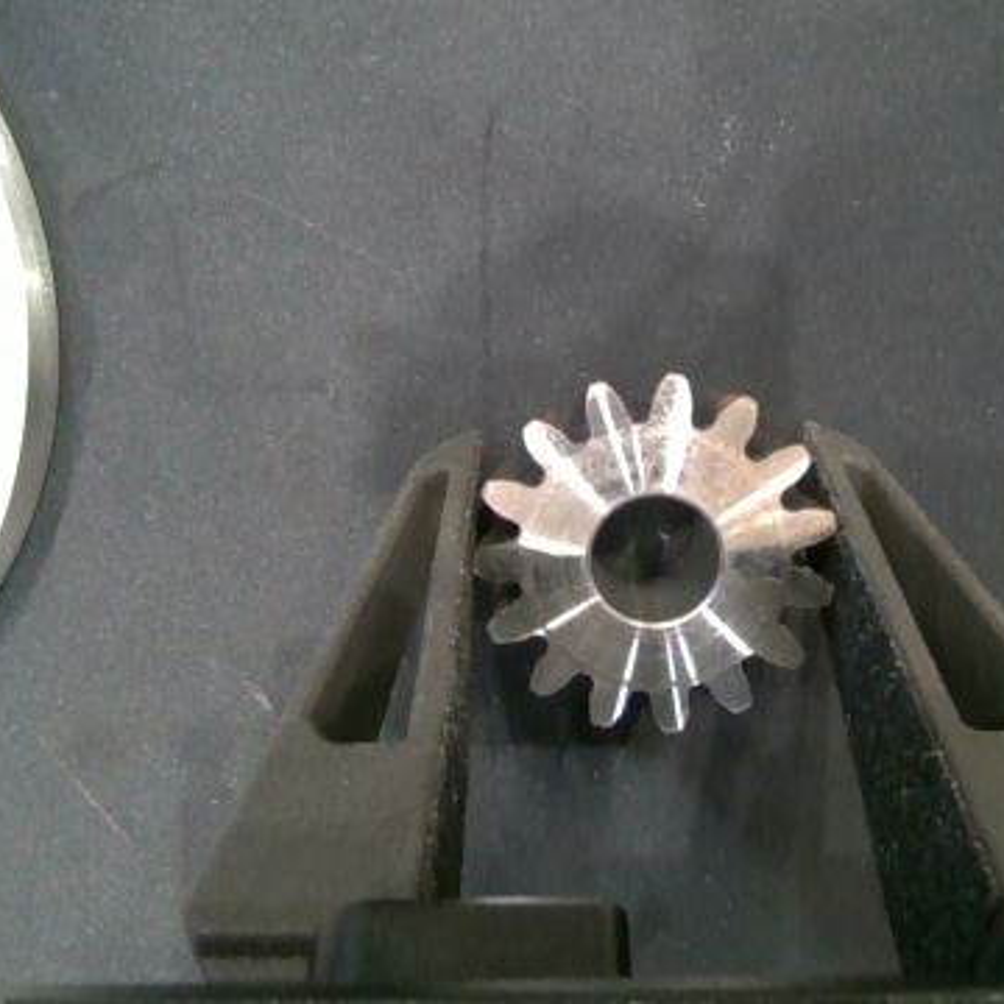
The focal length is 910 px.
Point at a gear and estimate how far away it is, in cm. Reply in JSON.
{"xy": [656, 575], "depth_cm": 10.7}
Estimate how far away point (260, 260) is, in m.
0.123
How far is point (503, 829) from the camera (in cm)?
13.6
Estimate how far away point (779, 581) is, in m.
0.103
